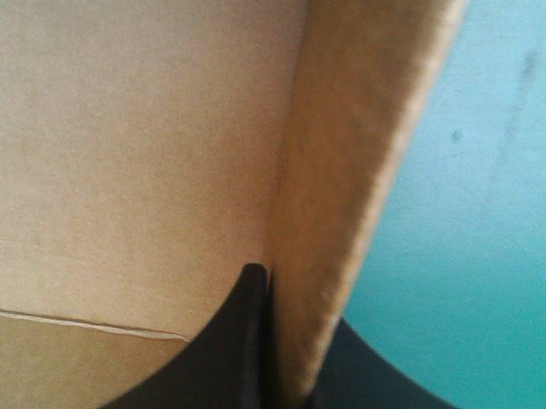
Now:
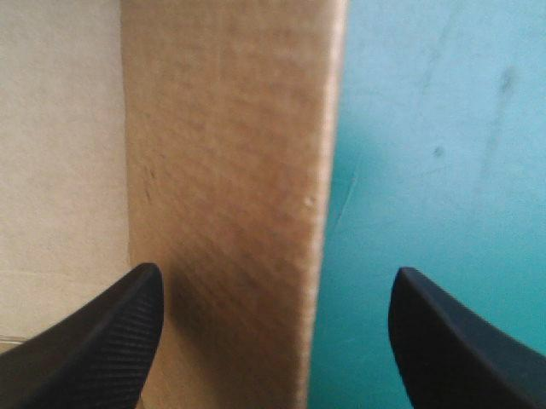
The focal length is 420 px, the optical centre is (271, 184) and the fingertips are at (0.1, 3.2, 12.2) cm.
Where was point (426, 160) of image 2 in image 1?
[443, 144]
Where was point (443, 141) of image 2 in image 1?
[461, 126]
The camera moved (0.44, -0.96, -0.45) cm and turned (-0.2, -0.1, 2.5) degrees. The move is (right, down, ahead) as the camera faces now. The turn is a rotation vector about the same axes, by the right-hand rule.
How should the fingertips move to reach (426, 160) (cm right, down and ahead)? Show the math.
In image 1: (443, 144)
Lens distortion: small
Corrected for the turn = (443, 144) rotated by (0.2, 0.1, -2.5) degrees = (442, 135)
Shift in y = 135 - 160 = -25 px
Pixels from centre = 135 - 184 = -49 px
Depth = (focal length · move down - pixels from centre · move ahead) / shift = (420 · (-0.96) - (-49) · (-0.45)) / (-25) = (-403.2 - 22.05) / (-25) = -425.25 / (-25) = 17.0 cm
Right of the camera = (x - centre x) · depth / focal length = (426 - 271) · 17.0 / 420 = 6.3 cm
Down from the camera = (y - centre y) · depth / focal length = (160 - 184) · 17.0 / 420 = -1.0 cm
From the fingertips = (right, down, depth) - fingertips = (6.3, -1.0, 17.0) - (0.1, 3.2, 12.2) = (6.2, -4.2, 4.8) cm
Between the fingers? no
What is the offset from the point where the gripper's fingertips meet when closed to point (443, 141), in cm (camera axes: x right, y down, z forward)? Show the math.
In image 1: (461, 126)
Lens distortion: small
Corrected for the turn = (461, 126) rotated by (0.2, 0.1, -2.5) degrees = (459, 116)
Shift in y = 116 - 141 = -25 px
Pixels from centre = 116 - 184 = -68 px
Depth = (focal length · move down - pixels from centre · move ahead) / shift = (420 · (-0.96) - (-68) · (-0.45)) / (-25) = (-403.2 - 30.6) / (-25) = -433.8 / (-25) = 17.4 cm
Right of the camera = (x - centre x) · depth / focal length = (443 - 271) · 17.4 / 420 = 7.1 cm
Down from the camera = (y - centre y) · depth / focal length = (141 - 184) · 17.4 / 420 = -1.8 cm
From the fingertips = (right, down, depth) - fingertips = (7.1, -1.8, 17.4) - (0.1, 3.2, 12.2) = (7.0, -5.0, 5.2) cm
Between the fingers? no
